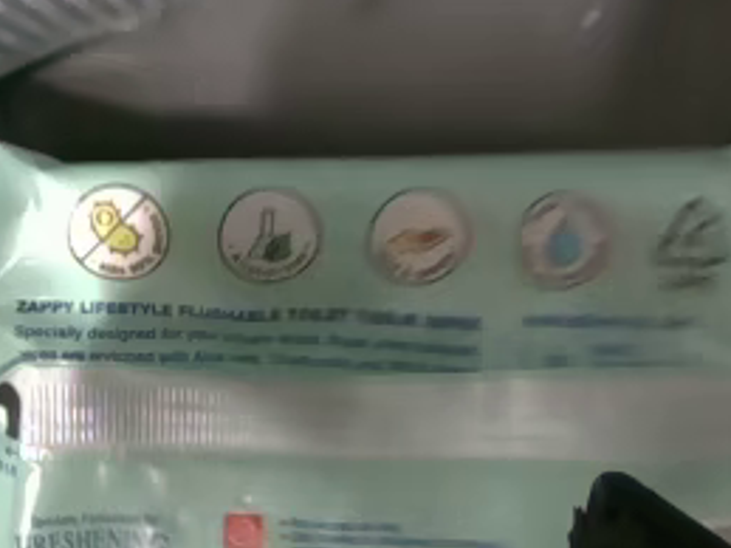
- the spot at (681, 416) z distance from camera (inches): 5.2
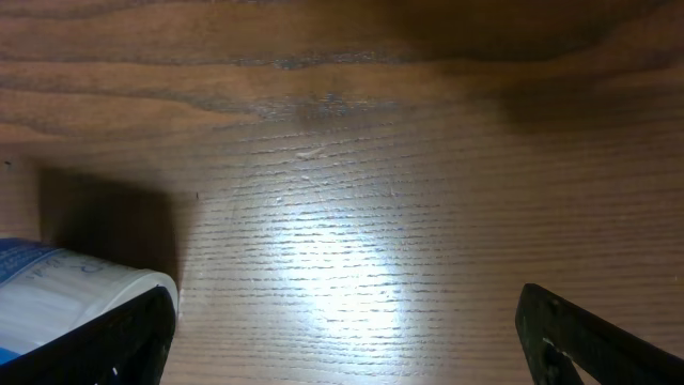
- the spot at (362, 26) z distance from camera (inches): 5.4
